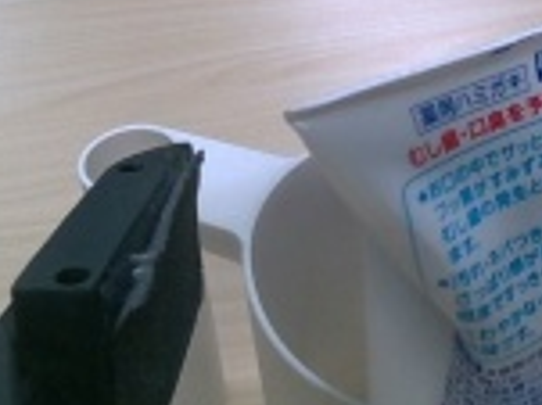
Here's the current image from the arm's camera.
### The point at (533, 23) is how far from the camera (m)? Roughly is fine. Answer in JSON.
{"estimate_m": 0.37}

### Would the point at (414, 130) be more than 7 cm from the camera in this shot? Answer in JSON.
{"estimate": true}

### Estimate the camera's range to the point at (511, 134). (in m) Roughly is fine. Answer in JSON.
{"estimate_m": 0.11}

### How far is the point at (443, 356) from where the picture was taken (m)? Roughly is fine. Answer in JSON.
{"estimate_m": 0.13}

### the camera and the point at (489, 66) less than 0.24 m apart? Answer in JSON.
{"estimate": true}

